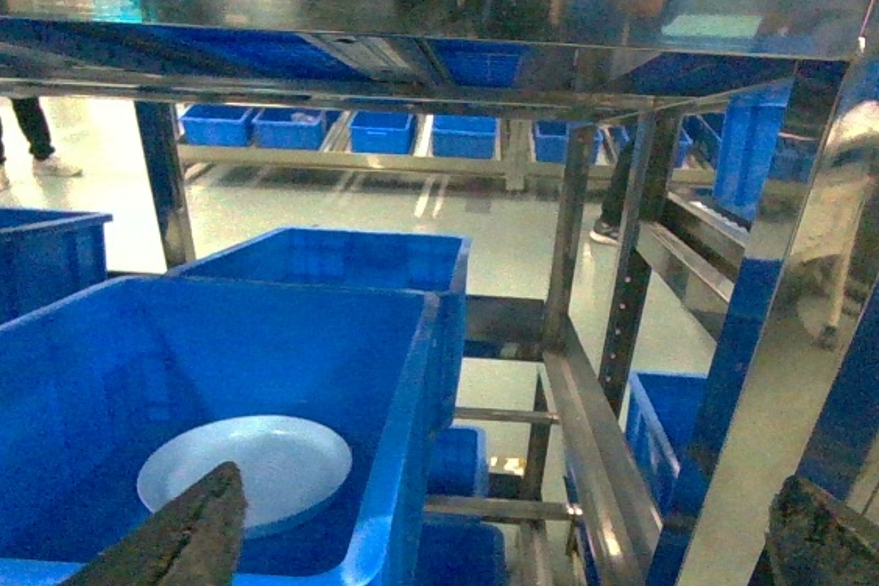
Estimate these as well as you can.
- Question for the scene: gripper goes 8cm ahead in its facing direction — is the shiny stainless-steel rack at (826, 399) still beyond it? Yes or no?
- Yes
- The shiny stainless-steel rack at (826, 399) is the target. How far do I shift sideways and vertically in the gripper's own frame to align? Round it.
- 15cm right / 8cm down
